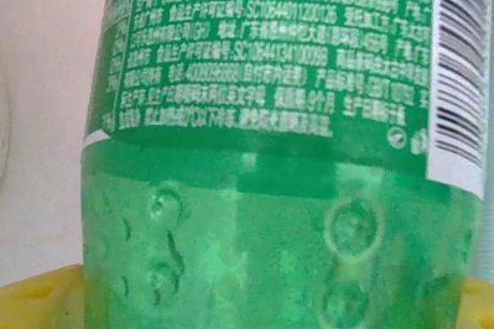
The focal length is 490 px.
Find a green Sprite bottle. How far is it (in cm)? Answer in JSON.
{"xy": [286, 146], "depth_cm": 5.8}
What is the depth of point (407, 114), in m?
0.062
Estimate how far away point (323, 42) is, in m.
0.061
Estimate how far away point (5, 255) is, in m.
0.209
